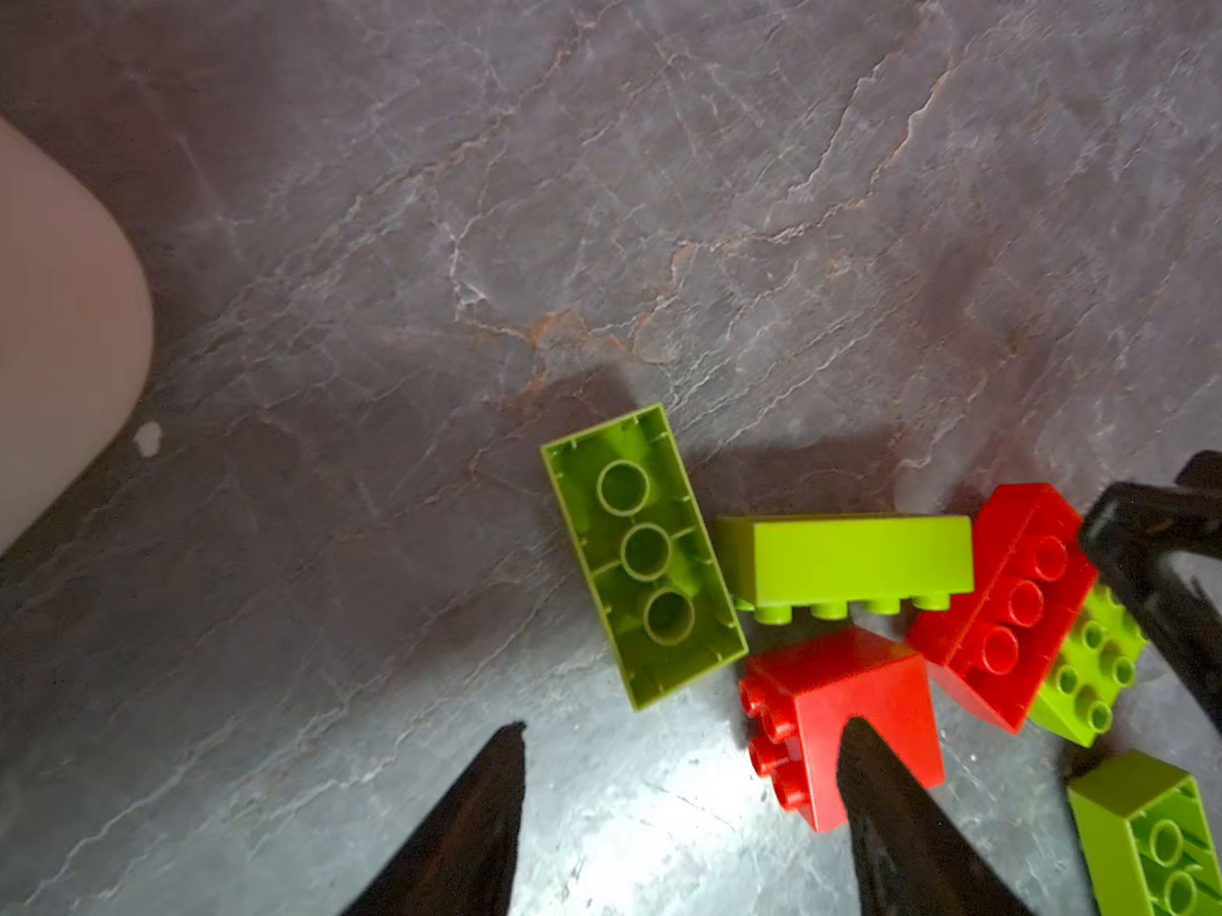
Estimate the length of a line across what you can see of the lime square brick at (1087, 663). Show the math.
Actual size ≈ 2.5 cm
Endpoints: (1060, 650), (1130, 685)
Apparent size = √((1130 − 1060)² + (685 − 650)²) = 78 px
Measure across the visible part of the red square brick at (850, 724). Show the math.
Actual size ≈ 5.0 cm
Endpoints: (750, 756), (931, 700)
Apparent size = √((931 − 750)² + (756 − 700)²) = 189 px
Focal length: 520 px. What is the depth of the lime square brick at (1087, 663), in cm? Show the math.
Distance = focal length × actual size / apparent size = 520 × 2.5 / 78 = 16.7 cm
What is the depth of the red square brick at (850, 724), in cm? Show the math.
Distance = focal length × actual size / apparent size = 520 × 5.0 / 189 = 13.8 cm
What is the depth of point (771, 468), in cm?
16.1
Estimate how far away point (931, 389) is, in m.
0.18
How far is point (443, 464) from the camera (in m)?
0.14
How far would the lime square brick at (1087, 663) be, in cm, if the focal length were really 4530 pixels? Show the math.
Distance = focal length × actual size / apparent size = 4530 × 2.5 / 78 = 145.2 cm
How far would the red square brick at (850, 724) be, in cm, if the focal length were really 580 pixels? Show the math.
Distance = focal length × actual size / apparent size = 580 × 5.0 / 189 = 15.3 cm
